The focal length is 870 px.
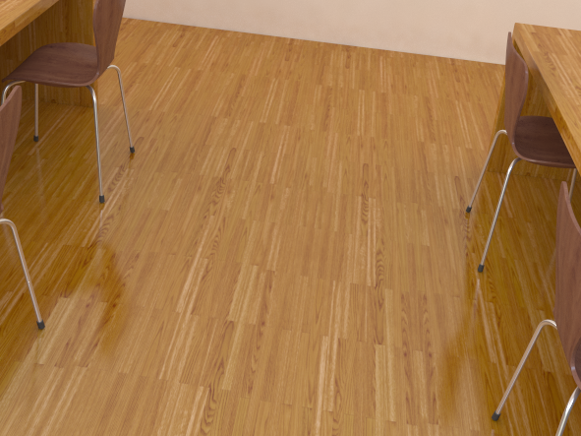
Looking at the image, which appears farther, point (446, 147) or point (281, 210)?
point (446, 147)

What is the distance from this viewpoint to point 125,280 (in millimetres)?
2583

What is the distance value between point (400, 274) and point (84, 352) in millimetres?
999

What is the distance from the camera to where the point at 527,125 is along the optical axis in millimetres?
2911

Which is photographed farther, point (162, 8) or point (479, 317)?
point (162, 8)

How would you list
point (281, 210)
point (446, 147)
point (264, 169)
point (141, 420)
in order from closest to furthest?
point (141, 420), point (281, 210), point (264, 169), point (446, 147)

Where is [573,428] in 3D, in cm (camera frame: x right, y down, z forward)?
(71, 53, 216)

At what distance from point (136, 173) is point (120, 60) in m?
1.21

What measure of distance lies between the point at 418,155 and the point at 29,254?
1.62 meters

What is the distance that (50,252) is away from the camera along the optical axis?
2683mm

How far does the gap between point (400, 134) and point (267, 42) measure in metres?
1.25

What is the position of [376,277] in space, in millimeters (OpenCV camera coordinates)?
(267, 184, 2711)

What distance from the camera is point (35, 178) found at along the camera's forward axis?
3088mm

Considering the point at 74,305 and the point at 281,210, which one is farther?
the point at 281,210

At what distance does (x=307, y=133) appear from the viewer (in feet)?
12.0

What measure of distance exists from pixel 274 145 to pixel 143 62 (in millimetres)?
1049

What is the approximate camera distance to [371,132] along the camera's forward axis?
12.2ft

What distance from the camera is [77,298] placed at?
2.49 metres

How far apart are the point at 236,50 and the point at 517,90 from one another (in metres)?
2.21

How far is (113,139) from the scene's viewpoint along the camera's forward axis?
11.2 ft

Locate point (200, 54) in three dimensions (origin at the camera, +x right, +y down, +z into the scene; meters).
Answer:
(-0.45, -0.82, 4.39)

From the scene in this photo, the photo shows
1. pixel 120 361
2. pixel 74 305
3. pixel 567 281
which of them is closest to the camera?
pixel 567 281

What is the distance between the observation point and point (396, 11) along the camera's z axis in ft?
15.3
